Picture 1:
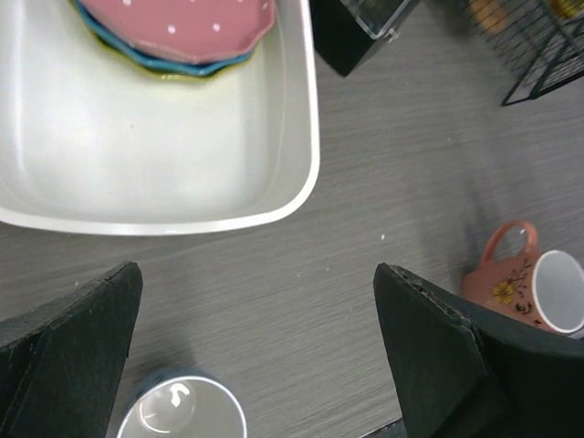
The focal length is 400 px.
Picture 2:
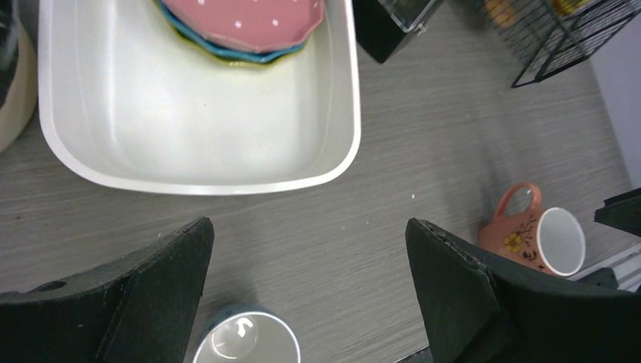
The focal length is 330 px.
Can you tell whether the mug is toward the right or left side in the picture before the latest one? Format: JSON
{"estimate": "right"}
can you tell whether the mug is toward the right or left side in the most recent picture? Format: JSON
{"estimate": "right"}
